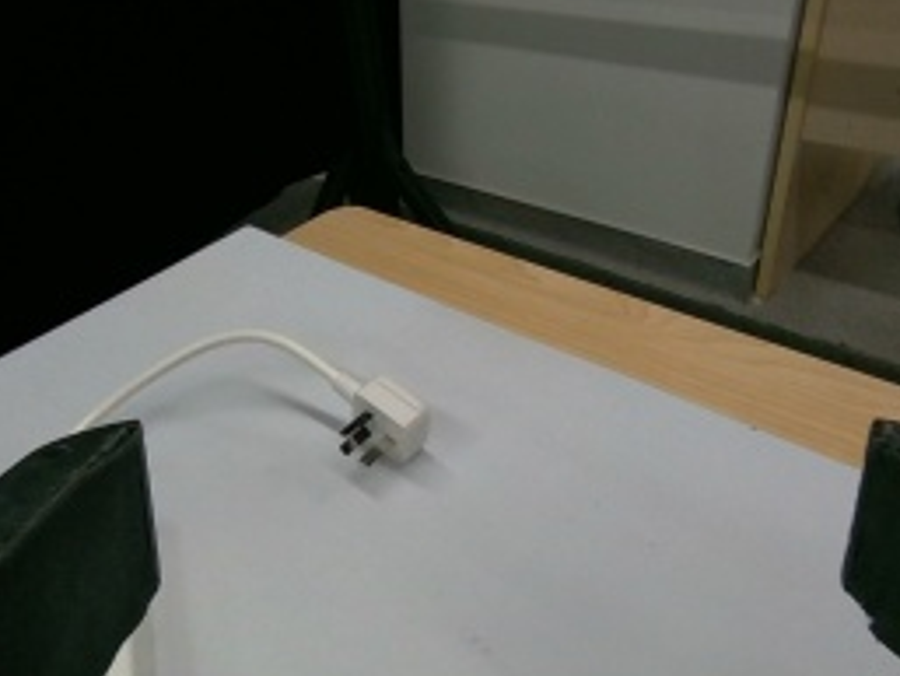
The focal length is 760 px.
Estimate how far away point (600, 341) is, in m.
0.46
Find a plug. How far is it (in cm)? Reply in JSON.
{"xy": [386, 429], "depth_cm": 35.5}
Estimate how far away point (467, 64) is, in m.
1.60
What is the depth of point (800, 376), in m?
0.42
